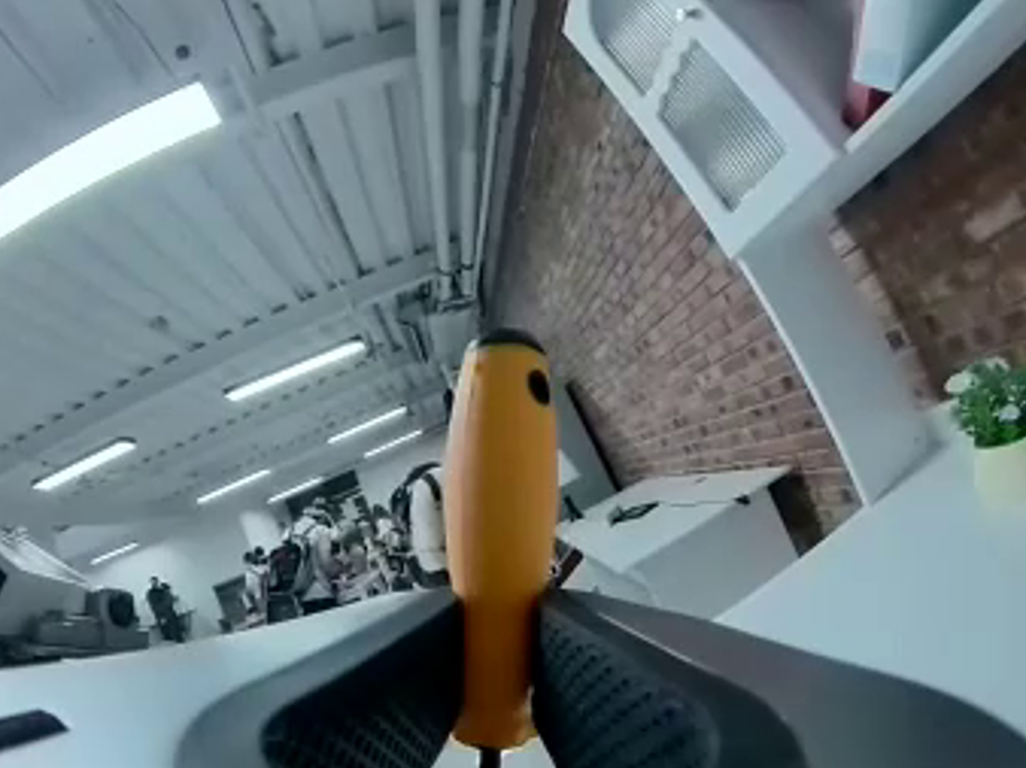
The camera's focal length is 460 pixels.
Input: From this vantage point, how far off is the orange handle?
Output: Roughly 4.1 inches
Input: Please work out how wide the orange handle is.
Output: Roughly 0.9 inches
